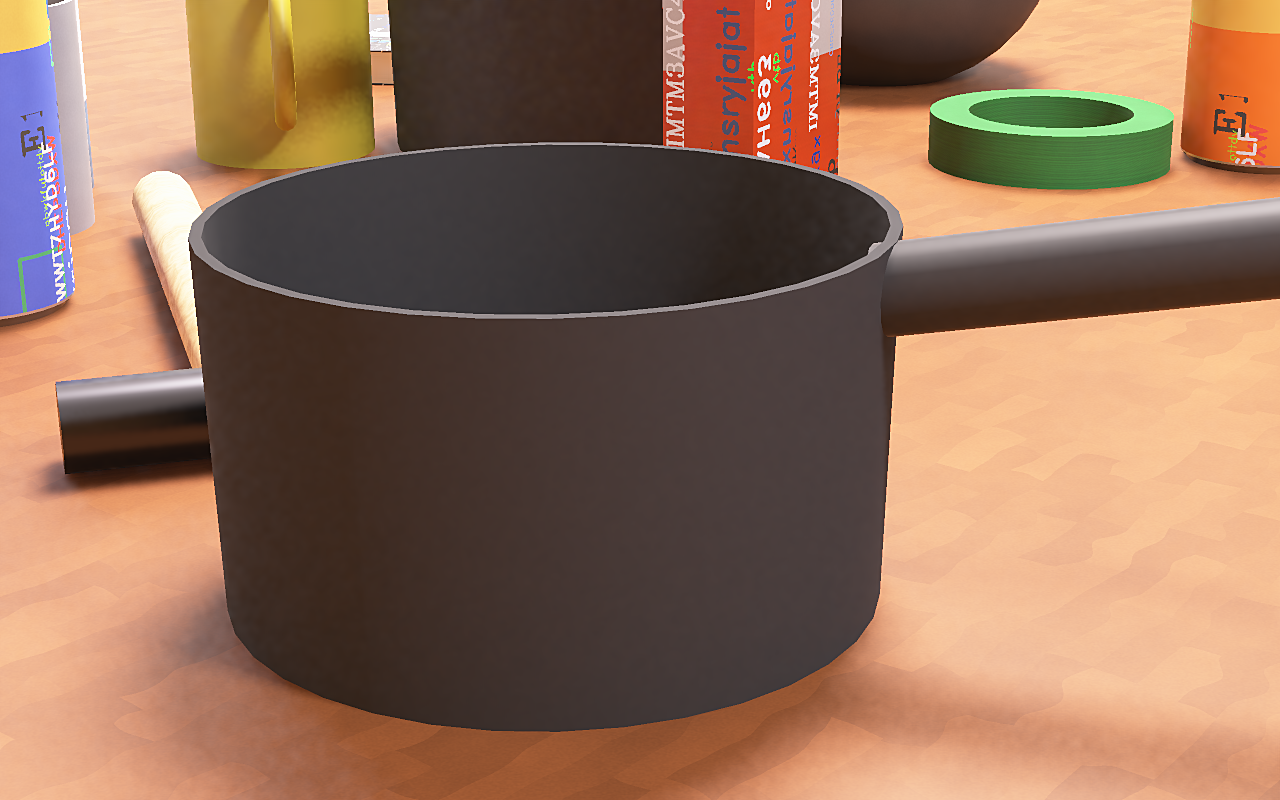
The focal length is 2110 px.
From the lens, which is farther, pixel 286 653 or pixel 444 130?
pixel 444 130

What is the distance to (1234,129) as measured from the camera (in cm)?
95.9

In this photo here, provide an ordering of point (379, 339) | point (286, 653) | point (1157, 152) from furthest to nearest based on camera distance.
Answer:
1. point (1157, 152)
2. point (286, 653)
3. point (379, 339)

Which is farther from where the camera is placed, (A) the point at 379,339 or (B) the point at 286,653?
(B) the point at 286,653

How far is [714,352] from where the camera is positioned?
1.440 ft

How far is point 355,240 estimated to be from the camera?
1.872 feet

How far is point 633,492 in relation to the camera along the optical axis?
44.3 cm

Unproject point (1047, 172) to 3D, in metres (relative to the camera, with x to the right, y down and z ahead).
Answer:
(0.181, -0.101, 0.936)

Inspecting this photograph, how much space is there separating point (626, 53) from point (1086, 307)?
1.646 ft

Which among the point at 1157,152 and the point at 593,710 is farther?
the point at 1157,152

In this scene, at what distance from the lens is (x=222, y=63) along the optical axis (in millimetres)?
975

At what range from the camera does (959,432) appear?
2.099ft

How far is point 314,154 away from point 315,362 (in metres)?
0.561

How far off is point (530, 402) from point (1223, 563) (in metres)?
0.210

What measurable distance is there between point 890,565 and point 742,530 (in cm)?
9.9

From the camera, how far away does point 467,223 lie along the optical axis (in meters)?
0.587

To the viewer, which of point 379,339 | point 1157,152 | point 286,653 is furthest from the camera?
point 1157,152

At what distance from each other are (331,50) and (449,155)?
0.421 m

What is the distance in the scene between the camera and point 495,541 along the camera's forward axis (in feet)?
1.459

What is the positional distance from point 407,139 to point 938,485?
47.7cm

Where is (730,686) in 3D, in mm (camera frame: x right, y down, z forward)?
(20, 64, 469)

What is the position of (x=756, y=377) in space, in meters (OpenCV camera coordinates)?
(0.025, -0.005, 0.446)

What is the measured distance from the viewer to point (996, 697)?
47.4 cm
